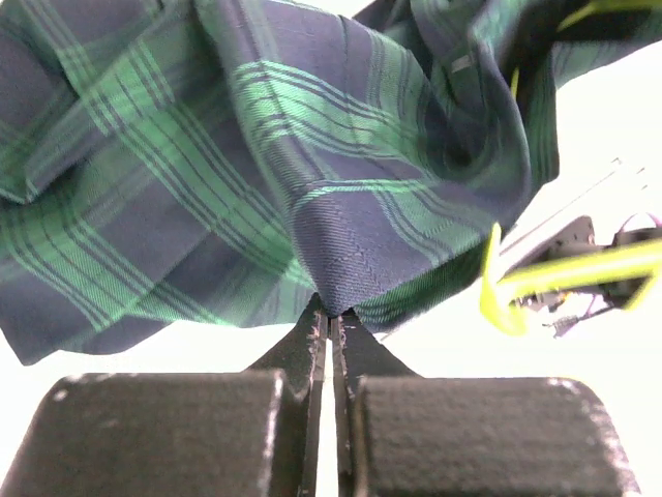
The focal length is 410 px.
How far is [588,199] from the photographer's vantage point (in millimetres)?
568

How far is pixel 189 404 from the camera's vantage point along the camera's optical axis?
33mm

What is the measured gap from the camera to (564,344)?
53.8 centimetres

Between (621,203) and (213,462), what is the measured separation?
75.1cm

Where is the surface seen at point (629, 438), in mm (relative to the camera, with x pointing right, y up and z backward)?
(494, -322, -654)

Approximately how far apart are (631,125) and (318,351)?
75.4 centimetres

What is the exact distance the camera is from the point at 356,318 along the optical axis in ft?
0.373

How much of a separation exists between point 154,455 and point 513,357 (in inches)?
20.43

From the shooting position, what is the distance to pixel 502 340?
1.527ft

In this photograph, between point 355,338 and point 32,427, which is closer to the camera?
point 32,427

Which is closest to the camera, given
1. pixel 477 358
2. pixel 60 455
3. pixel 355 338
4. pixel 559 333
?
pixel 60 455

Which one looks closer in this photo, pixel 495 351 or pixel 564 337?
pixel 495 351

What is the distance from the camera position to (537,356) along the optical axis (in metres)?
0.505

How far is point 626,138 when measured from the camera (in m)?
0.629

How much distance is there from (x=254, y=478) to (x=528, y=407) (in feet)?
0.073

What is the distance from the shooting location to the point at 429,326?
0.407 metres

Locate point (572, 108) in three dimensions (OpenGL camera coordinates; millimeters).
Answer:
(327, 183, -542)

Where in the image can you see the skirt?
[260, 156]
